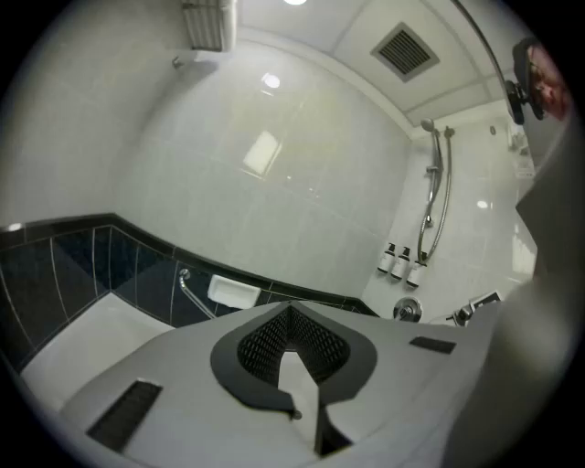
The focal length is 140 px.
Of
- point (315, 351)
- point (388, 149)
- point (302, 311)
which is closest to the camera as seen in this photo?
point (315, 351)

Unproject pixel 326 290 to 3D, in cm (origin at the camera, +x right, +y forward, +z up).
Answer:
(20.5, 71.1, -32.4)

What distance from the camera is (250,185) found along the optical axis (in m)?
0.543

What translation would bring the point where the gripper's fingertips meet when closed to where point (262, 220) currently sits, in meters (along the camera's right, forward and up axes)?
(-0.120, 0.467, 0.098)

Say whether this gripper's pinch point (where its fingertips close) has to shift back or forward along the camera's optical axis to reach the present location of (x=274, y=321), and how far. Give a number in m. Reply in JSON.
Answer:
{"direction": "back", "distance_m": 0.026}

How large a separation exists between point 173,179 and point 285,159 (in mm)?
490

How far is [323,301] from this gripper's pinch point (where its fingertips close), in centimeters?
72.0

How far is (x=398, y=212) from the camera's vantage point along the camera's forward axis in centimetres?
74.2

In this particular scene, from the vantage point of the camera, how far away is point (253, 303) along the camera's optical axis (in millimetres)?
592

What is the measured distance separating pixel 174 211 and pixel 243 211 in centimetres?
30.5

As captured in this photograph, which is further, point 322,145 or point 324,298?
point 324,298

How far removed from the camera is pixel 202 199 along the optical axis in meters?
0.507

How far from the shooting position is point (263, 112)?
0.501 meters

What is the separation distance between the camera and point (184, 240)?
0.512 meters

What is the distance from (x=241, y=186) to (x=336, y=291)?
72.9 cm

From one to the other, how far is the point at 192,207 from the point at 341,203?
673 mm

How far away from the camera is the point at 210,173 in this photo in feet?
1.635

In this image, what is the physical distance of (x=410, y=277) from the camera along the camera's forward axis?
1.603 feet

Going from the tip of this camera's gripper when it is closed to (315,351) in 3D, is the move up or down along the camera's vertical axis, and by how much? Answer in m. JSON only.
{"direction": "down", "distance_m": 0.022}

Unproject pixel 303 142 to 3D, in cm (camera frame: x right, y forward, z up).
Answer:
(6.2, 56.2, 40.3)

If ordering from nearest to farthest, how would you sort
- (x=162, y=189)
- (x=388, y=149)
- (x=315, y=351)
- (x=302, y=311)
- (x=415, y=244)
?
1. (x=315, y=351)
2. (x=302, y=311)
3. (x=162, y=189)
4. (x=415, y=244)
5. (x=388, y=149)

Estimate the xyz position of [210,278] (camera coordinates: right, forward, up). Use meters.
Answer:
(-0.353, 0.558, -0.213)

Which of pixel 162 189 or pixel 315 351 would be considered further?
pixel 162 189

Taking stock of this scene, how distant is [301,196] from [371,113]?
2.361ft

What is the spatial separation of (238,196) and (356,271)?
0.739 metres

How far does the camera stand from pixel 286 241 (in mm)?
615

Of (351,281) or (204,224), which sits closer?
(204,224)
